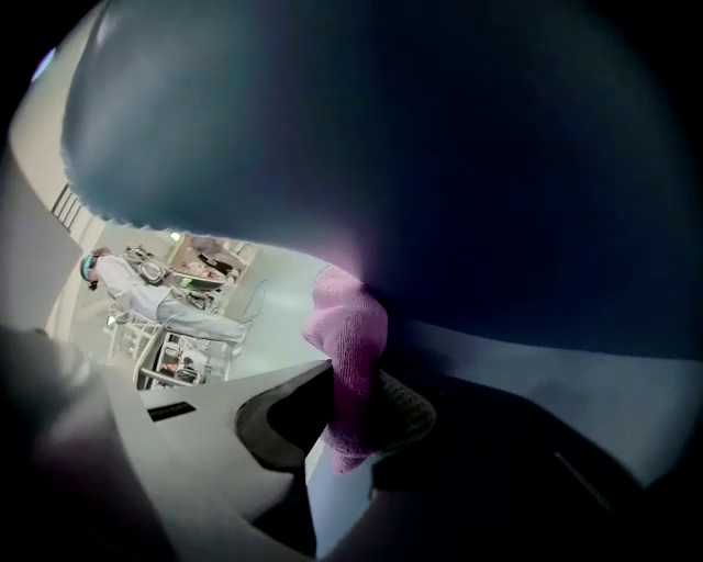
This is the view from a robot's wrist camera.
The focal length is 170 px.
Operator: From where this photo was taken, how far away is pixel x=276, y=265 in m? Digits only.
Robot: 1.75
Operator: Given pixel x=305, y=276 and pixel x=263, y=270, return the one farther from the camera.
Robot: pixel x=263, y=270
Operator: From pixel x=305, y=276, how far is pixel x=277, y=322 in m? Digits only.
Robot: 0.40
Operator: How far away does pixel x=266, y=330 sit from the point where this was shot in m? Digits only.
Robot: 1.15
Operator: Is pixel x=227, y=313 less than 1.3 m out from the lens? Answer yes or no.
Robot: no
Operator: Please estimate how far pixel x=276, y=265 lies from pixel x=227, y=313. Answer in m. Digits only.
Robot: 1.33
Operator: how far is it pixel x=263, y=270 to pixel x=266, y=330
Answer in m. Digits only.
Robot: 1.10
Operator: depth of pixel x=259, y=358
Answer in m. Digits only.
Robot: 1.03
